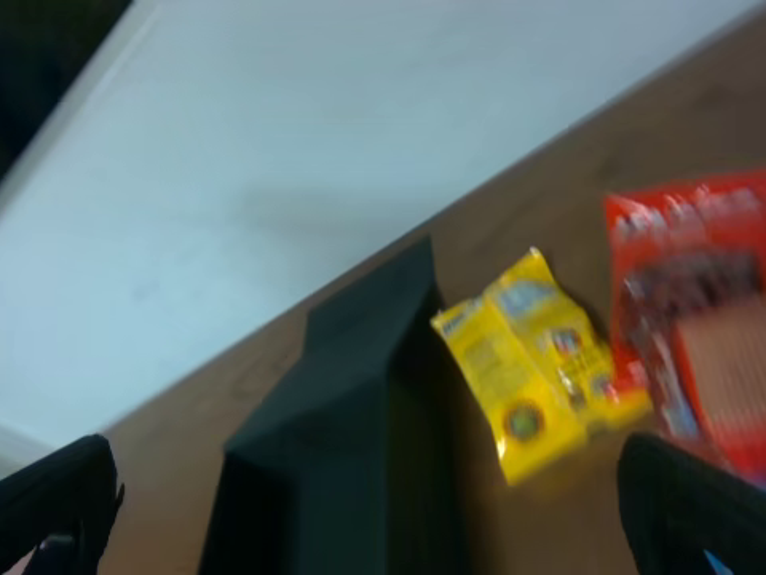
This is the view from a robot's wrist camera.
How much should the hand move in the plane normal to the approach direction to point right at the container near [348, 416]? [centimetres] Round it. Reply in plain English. The sideways and vertical offset from the gripper's axis to the container near [348, 416] is 1cm left and 21cm down.
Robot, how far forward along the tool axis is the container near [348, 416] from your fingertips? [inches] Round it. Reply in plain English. The remaining forward travel before the fingers are even with the container near [348, 416] is 11in.
